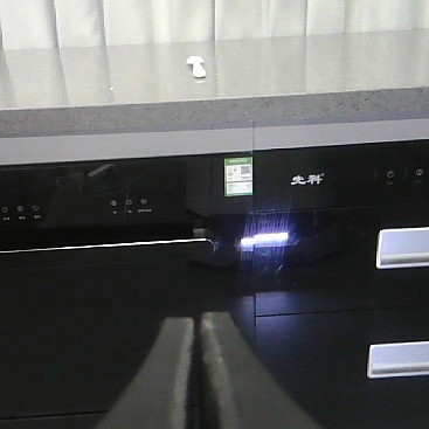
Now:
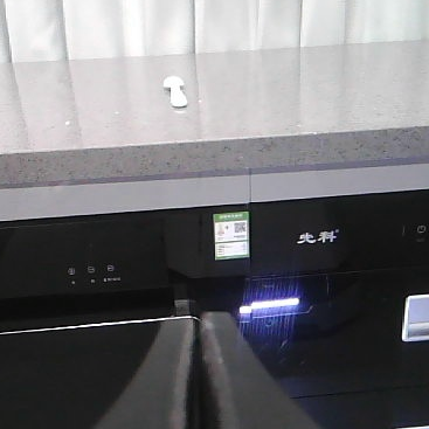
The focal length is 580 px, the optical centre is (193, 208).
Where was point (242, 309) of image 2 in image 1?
[243, 240]
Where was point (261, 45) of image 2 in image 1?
[272, 33]
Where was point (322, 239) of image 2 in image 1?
[310, 181]
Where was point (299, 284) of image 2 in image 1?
[291, 219]
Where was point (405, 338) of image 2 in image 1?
[379, 265]
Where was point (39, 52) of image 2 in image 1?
[81, 39]
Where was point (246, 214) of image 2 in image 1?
[250, 159]
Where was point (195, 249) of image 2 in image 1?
[208, 190]
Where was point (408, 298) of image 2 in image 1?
[381, 232]
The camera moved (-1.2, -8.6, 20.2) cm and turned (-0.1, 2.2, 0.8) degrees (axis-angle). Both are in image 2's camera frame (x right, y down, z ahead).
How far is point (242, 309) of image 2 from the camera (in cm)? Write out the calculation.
Same point in image 1: (243, 240)
Lens distortion: small
With the camera's turn undone = (243, 240) rotated by (0.1, -2.2, -0.8) degrees = (221, 238)
Disparity in y = 238 - 309 = -71 px
Pixels from centre = 238 - 208 = 30 px
Depth = (focal length * move down - pixels from centre * move ahead) / disparity = (580 * (-8.6) - 30 * 20.2) / (-71) = (-4988 - 606) / (-71) = -5594 / (-71) = 78.8 cm
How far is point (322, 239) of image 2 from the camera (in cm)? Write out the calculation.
Same point in image 1: (310, 181)
Lens distortion: small
With the camera's turn undone = (310, 181) rotated by (0.1, -2.2, -0.8) degrees = (287, 179)
Disparity in y = 179 - 239 = -60 px
Pixels from centre = 179 - 208 = -29 px
Depth = (focal length * move down - pixels from centre * move ahead) / disparity = (580 * (-8.6) - (-29) * 20.2) / (-60) = (-4988 - (-585.8)) / (-60) = -4402.2 / (-60) = 73.4 cm
